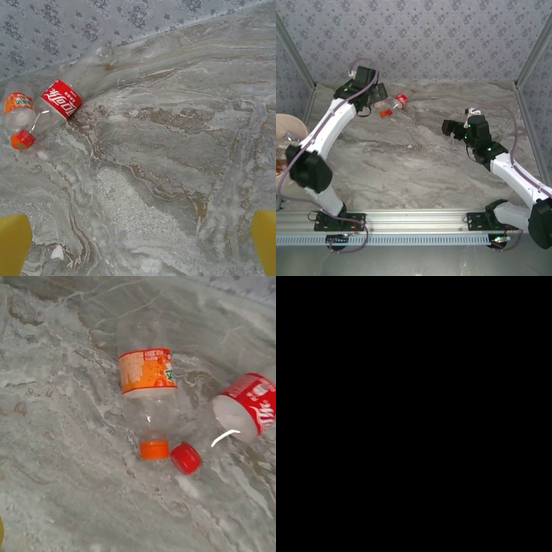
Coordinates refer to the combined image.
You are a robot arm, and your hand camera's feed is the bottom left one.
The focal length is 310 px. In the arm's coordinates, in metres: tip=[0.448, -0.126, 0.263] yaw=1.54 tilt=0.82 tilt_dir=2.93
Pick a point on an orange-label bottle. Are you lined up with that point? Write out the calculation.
Orange-label bottle: at (146, 383)
Where the gripper would land, going straight down: (108, 520)
Offset right in the image ≈ 0.031 m
Offset up in the image ≈ 0.129 m
Image right, in the arm's axes = (cos(yaw), sin(yaw)) = (cos(1.54), sin(1.54)) = (0.031, 1.000)
Image up, in the arm's axes = (-sin(yaw), cos(yaw)) = (-1.000, 0.031)
Move = offset right * image right + offset up * image up = 0.031 * (0.031, 1.000) + 0.129 * (-1.000, 0.031) = (-0.128, 0.035) m
Goal = tip + move = (0.448, -0.126) + (-0.128, 0.035) = (0.320, -0.091) m
Distance to move = sqrt((-0.128)^2 + 0.035^2) = 0.133 m
Lined up (within 0.02 m)? 0.133 >= 0.02, so no
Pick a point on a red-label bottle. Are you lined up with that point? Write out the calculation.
Red-label bottle: at (247, 406)
Where the gripper would land, going straight down: (108, 520)
Offset right in the image ≈ 0.130 m
Offset up in the image ≈ 0.107 m
Image right, in the arm's axes = (cos(yaw), sin(yaw)) = (cos(1.54), sin(1.54)) = (0.031, 1.000)
Image up, in the arm's axes = (-sin(yaw), cos(yaw)) = (-1.000, 0.031)
Move = offset right * image right + offset up * image up = 0.130 * (0.031, 1.000) + 0.107 * (-1.000, 0.031) = (-0.103, 0.133) m
Goal = tip + move = (0.448, -0.126) + (-0.103, 0.133) = (0.345, 0.007) m
Distance to move = sqrt((-0.103)^2 + 0.133^2) = 0.168 m
Lined up (within 0.02 m)? 0.168 >= 0.02, so no
